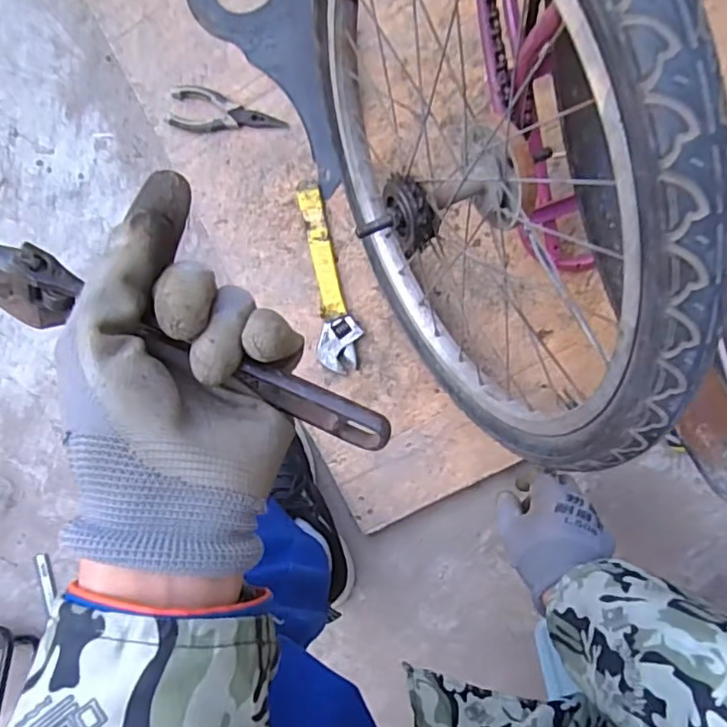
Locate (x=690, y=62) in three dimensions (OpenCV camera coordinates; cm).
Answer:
(12.9, -11.9, 25.1)

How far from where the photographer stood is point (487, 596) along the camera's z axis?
27.74 inches

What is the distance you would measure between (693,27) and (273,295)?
545mm

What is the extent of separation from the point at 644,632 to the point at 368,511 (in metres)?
0.370

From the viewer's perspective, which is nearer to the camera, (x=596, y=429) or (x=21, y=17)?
(x=596, y=429)

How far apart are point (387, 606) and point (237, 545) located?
0.568 meters

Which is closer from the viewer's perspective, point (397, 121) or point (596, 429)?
point (596, 429)

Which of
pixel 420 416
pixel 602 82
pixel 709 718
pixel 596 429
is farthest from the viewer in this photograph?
pixel 420 416

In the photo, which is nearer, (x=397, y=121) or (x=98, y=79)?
(x=397, y=121)

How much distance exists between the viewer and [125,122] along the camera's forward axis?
2.595 feet

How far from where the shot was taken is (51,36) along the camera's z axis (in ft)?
2.638

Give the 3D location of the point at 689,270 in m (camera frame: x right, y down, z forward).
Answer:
(0.147, -0.041, 0.279)

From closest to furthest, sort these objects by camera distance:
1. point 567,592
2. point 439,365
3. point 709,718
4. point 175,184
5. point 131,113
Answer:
point 175,184 → point 709,718 → point 567,592 → point 439,365 → point 131,113

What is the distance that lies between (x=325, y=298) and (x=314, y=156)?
17.9 centimetres

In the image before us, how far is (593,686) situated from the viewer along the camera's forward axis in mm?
409

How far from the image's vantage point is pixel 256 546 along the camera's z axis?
213mm

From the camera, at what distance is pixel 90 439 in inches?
7.56

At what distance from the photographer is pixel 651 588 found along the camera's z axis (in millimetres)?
415

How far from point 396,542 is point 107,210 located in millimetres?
585

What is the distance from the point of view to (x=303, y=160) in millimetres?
740

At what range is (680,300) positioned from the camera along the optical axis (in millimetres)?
288

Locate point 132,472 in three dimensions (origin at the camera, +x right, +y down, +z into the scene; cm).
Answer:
(-8.0, 3.8, 19.2)

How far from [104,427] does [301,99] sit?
64.5 cm
